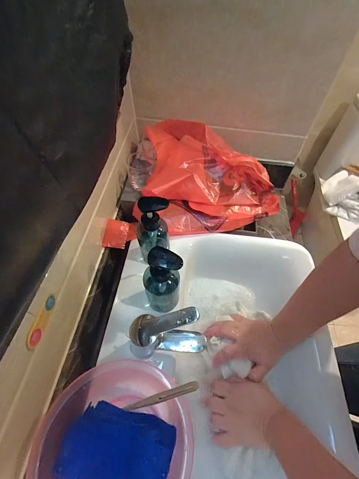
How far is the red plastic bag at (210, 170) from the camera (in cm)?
61.9
